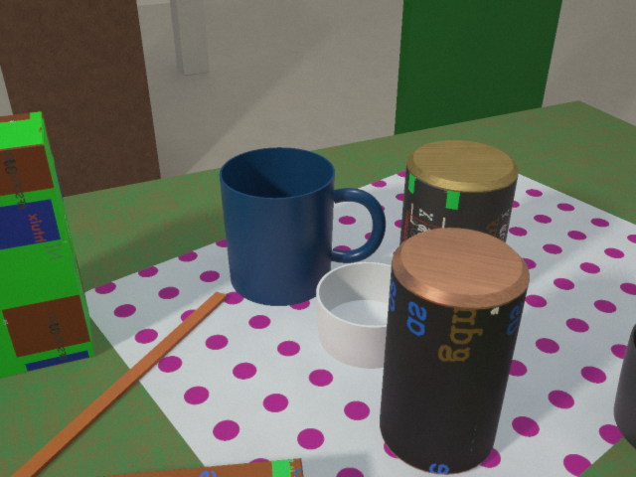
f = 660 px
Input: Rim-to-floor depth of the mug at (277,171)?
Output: About 85 millimetres.
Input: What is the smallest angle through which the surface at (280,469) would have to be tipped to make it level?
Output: About 0°.
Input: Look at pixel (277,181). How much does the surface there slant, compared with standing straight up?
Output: About 1°.
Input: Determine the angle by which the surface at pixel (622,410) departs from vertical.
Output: About 5°.
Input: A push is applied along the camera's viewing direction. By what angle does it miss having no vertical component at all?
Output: About 32°.
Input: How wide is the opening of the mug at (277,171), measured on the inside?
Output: About 79 millimetres.
